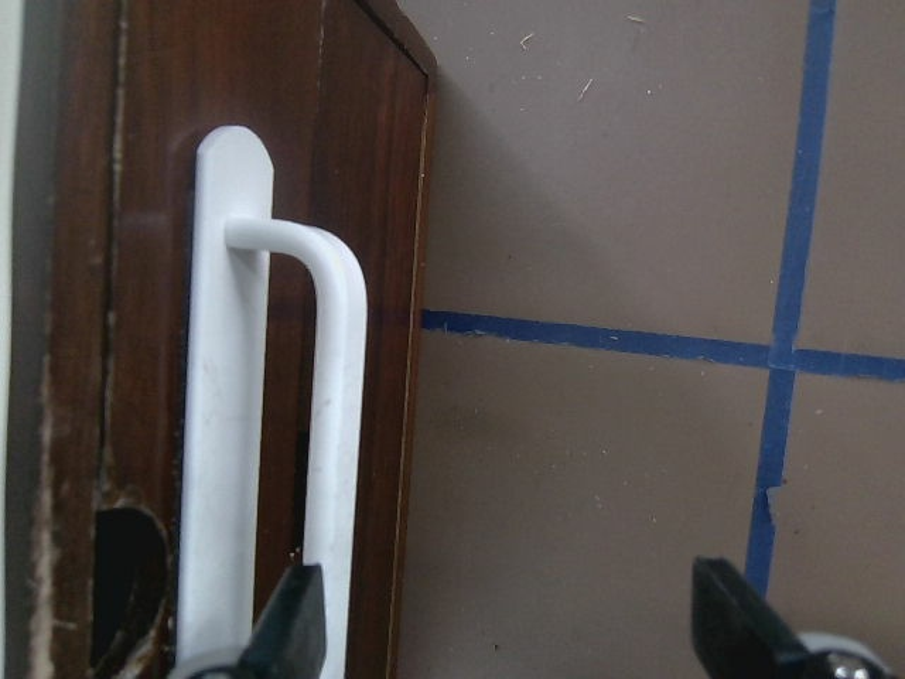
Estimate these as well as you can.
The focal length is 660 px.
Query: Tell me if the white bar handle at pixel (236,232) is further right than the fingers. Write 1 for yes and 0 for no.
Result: 0
